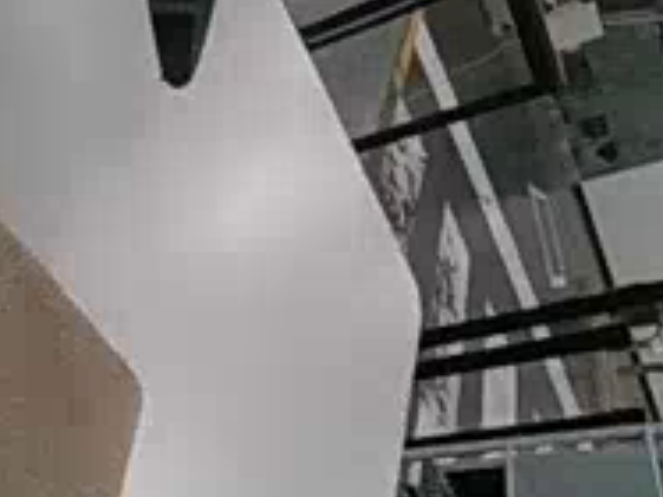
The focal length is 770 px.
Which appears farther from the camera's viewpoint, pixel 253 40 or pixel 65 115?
pixel 253 40

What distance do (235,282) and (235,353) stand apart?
0.048 metres

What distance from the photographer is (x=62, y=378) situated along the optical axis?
0.275 meters

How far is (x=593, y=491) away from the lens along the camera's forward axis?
2.053m

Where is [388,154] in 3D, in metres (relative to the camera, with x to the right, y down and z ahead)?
(0.265, -0.474, 3.974)

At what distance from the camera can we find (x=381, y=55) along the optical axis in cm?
419.8

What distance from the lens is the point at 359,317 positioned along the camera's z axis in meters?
0.690

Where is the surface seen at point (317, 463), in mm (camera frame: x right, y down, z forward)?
(-12, 148, 544)

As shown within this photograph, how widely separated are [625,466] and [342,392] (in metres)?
1.720

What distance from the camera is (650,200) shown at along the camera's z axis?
10.370 meters

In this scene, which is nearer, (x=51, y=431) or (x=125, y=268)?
(x=51, y=431)

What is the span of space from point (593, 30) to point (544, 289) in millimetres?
5600

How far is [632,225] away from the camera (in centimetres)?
1037.5

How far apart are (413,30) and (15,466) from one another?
4.938 m

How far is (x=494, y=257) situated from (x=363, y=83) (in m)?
2.258

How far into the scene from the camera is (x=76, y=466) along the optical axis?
0.274m

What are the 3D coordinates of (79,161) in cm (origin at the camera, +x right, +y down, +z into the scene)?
(-12.9, -4.5, 37.9)

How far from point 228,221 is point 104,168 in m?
0.128

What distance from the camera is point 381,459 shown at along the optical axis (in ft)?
2.143

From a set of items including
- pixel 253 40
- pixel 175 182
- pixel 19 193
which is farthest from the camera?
pixel 253 40

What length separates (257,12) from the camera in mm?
648

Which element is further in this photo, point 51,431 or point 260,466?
point 260,466

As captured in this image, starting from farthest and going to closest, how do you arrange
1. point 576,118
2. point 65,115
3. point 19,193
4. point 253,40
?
1. point 576,118
2. point 253,40
3. point 65,115
4. point 19,193
